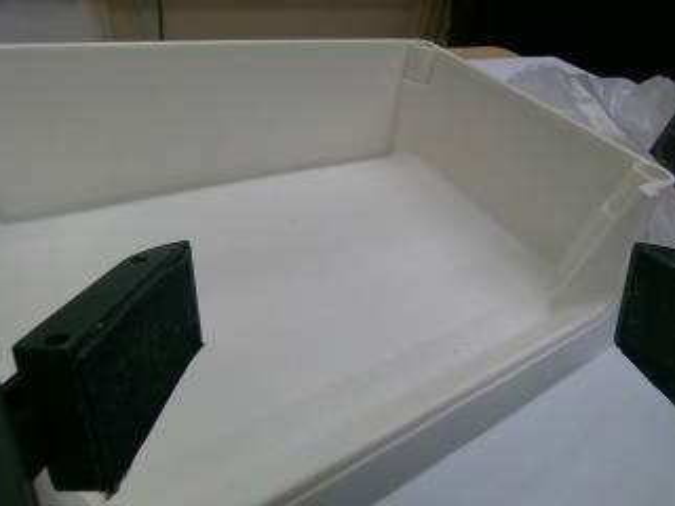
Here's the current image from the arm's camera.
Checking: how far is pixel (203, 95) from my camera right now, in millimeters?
Around 260 mm
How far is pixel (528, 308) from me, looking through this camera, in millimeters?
Around 239 mm
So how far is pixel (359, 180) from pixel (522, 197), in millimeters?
Around 107 mm
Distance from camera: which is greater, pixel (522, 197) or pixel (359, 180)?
Pixel (359, 180)
